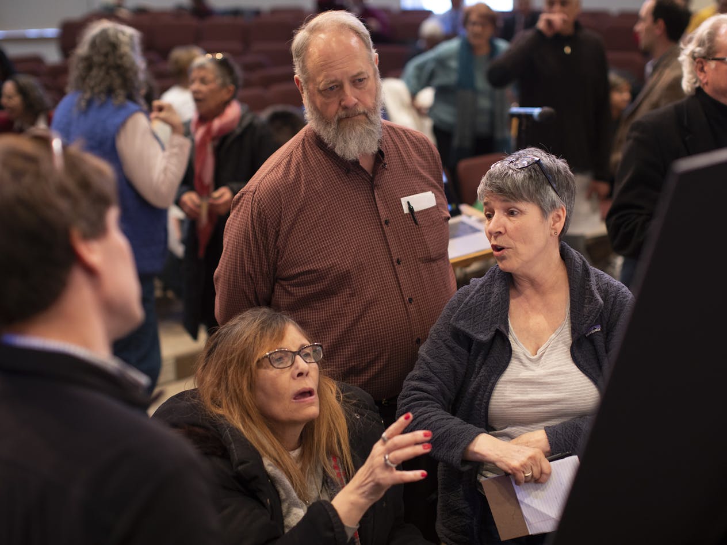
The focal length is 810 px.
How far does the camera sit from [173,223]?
4.34 metres

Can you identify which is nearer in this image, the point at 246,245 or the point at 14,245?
the point at 14,245

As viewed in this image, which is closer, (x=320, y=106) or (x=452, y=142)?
(x=320, y=106)

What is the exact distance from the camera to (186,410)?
1716 mm

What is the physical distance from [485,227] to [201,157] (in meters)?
2.11

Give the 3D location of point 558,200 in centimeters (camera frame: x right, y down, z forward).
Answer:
(46, -17, 189)

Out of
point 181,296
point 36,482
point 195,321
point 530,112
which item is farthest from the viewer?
point 181,296

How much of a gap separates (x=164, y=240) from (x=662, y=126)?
78.8 inches

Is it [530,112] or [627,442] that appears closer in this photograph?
[627,442]

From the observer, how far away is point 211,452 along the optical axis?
1.64m

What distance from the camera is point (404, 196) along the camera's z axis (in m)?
2.27

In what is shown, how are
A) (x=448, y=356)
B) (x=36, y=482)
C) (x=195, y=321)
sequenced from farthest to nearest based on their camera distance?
(x=195, y=321) > (x=448, y=356) > (x=36, y=482)

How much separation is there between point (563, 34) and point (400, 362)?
2639 mm

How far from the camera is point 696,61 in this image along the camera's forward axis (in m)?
2.61

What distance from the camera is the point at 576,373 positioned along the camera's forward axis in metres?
1.83

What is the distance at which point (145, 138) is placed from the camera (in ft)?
10.4

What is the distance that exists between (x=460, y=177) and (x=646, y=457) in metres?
3.28

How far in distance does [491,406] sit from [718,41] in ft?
4.96

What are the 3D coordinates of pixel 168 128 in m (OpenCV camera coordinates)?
(-1.04, -0.77, 4.35)

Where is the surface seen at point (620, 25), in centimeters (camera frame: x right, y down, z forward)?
(303, -292, 943)

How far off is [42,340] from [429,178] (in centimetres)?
168

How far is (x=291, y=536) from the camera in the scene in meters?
1.52

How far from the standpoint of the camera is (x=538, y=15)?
7.10m
